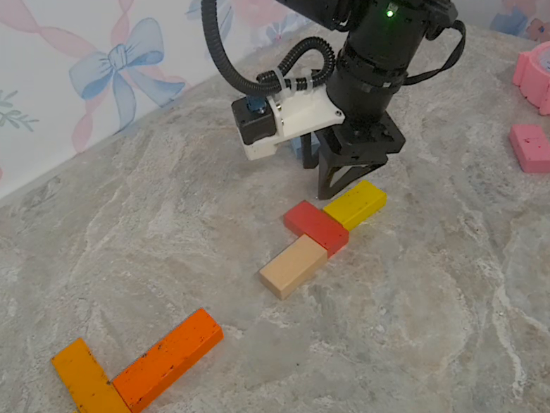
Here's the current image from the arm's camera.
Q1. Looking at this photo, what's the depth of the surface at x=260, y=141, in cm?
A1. 41.4

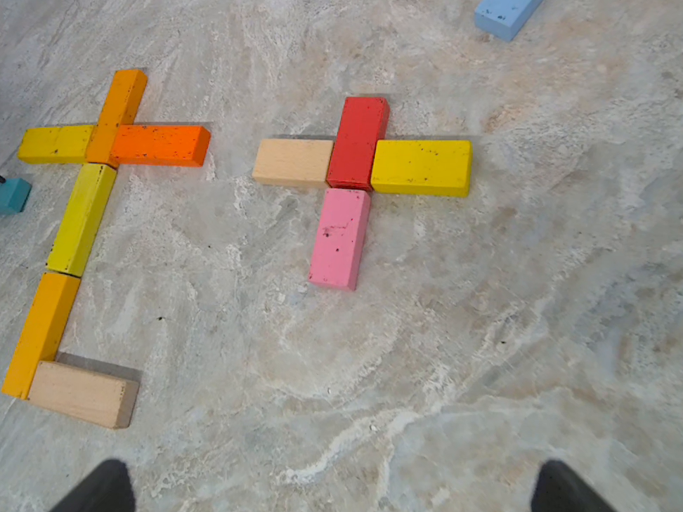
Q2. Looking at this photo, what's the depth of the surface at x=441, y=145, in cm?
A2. 29.8

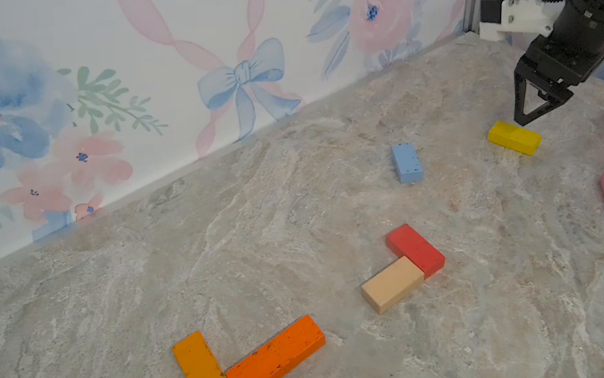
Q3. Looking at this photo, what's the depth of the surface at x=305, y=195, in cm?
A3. 54.4

